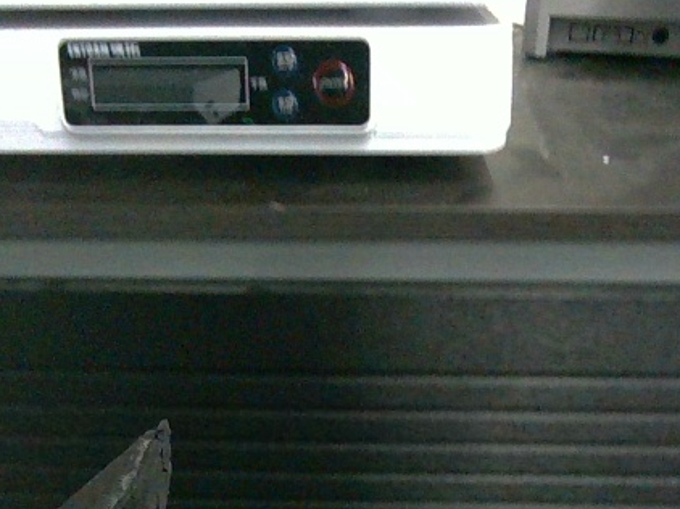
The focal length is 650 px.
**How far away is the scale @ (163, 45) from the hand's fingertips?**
23.7 cm

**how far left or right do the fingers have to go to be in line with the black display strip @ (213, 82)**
Left by 7.8 cm

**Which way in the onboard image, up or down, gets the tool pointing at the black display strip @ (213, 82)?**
Up

